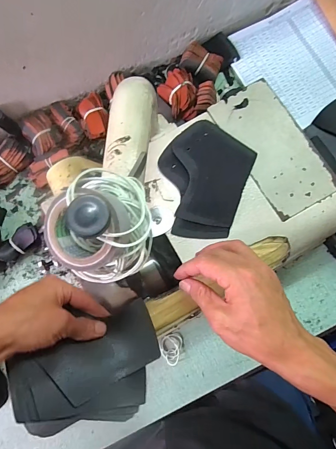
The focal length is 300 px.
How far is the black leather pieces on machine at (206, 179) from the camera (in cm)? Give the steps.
Edges: (206, 120), (206, 239)
Real size ≈ 14.8 cm
Apparent size = 239 − 120 = 119 px
Distance from the camera = focal length × real size ÷ apparent size = 300 × 14.8 ÷ 119 = 37.3 cm
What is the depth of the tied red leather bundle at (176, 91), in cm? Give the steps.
Edges: (177, 67), (177, 121)
Real size ≈ 9.2 cm
Apparent size = 121 − 67 = 54 px
Distance from the camera = focal length × real size ÷ apparent size = 300 × 9.2 ÷ 54 = 51.1 cm
